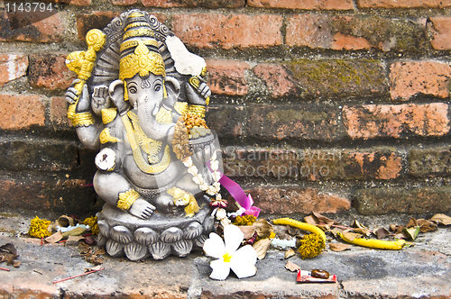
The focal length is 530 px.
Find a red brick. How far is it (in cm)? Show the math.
Pixel: (354, 33)
Opposite edges: (286, 30), (425, 35)
Size in pixels = sqrt((425 - 286)^2 + (35 - 30)^2) = 139 px
True size: about 21.5 cm
Distance from the camera = focal length * true size / size in pixels = 530 * 21.5 / 139 = 82.0 cm
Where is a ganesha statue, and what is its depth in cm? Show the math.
Pixel: (145, 136)
Opposite edges: (124, 13), (165, 257)
Size in pixels = sqrt((165 - 124)^2 + (257 - 13)^2) = 247 px
True size: about 33.0 cm
Distance from the camera = focal length * true size / size in pixels = 530 * 33.0 / 247 = 70.8 cm
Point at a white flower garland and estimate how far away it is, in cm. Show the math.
Pixel: (200, 179)
Opposite edges: (188, 157), (220, 199)
Size in pixels = sqrt((220 - 188)^2 + (199 - 157)^2) = 53 px
True size: about 7.0 cm
Distance from the camera = focal length * true size / size in pixels = 530 * 7.0 / 53 = 70.0 cm
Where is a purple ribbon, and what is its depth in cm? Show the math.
Pixel: (237, 194)
Opposite edges: (207, 162), (258, 214)
Size in pixels = sqrt((258 - 207)^2 + (214 - 162)^2) = 73 px
True size: about 10.7 cm
Distance from the camera = focal length * true size / size in pixels = 530 * 10.7 / 73 = 77.7 cm
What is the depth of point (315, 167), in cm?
82.8
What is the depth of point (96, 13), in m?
0.795
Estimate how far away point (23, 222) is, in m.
0.798
